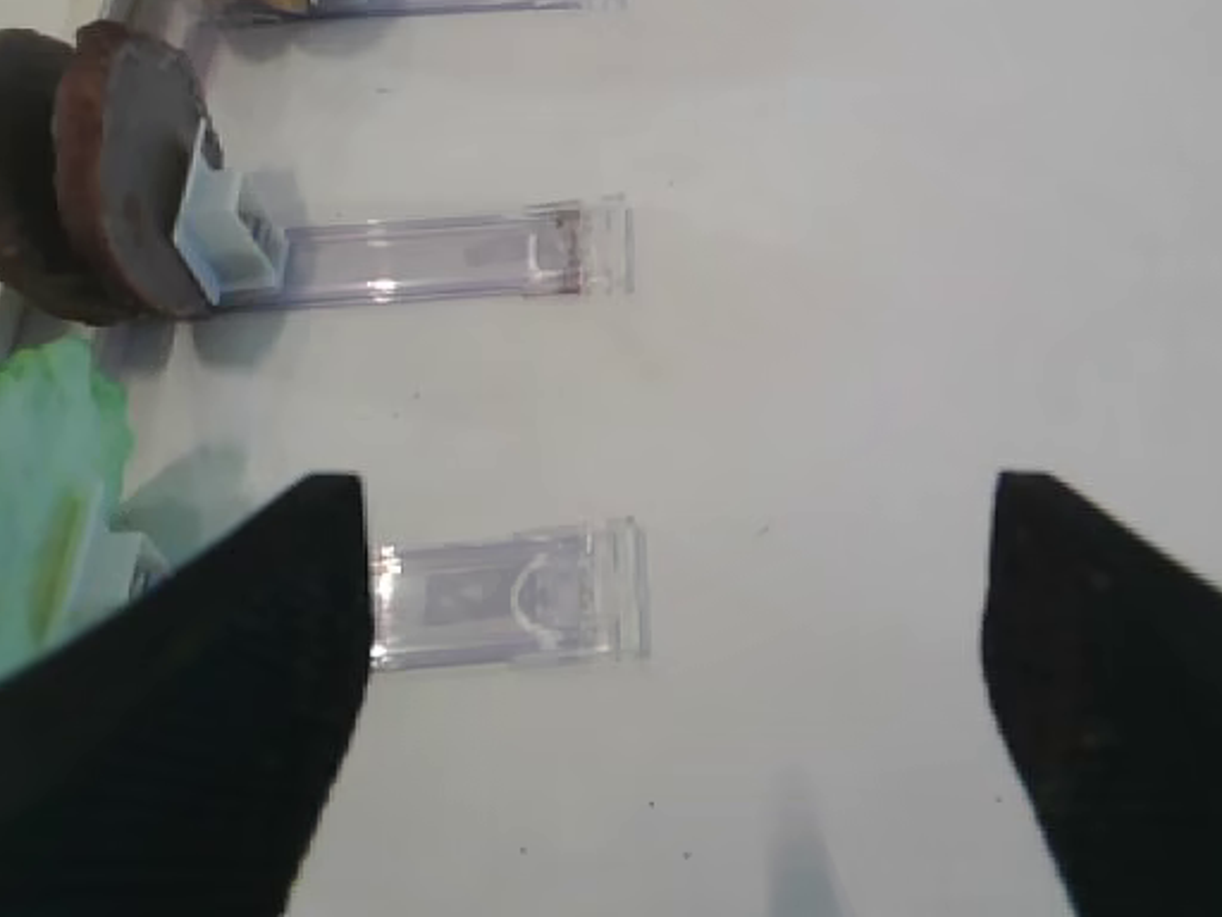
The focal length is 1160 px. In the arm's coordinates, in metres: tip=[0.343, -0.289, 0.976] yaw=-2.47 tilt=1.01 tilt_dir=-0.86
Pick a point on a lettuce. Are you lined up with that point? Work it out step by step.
Lettuce: pixel (20, 512)
Where the gripper would land if lowered straight down: (713, 892)
Error right in the image ≈ -0.147 m
Error up in the image ≈ 0.062 m
Image right, in the arm's axes = (cos(yaw), sin(yaw)) = (cos(-2.47), sin(-2.47)) = (-0.783, -0.622)
Image up, in the arm's axes = (-sin(yaw), cos(yaw)) = (0.622, -0.783)
Move = error right × image right + error up × image up = -0.147 × (-0.783, -0.622) + 0.062 × (0.622, -0.783) = (0.154, 0.043) m
Goal = tip + move = (0.343, -0.289) + (0.154, 0.043) = (0.497, -0.246) m
Length of the move = √(0.154² + 0.043²) = 0.160 m
Lined up (within 0.02 m)? 0.160 ≥ 0.02, so no
